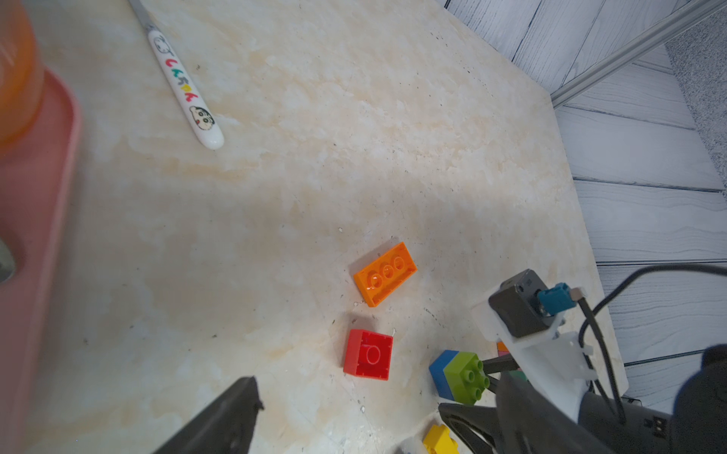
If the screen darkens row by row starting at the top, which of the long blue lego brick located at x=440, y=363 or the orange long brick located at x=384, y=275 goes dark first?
the orange long brick
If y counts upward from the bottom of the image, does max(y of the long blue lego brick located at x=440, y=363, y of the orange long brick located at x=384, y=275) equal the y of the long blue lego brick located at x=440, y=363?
no
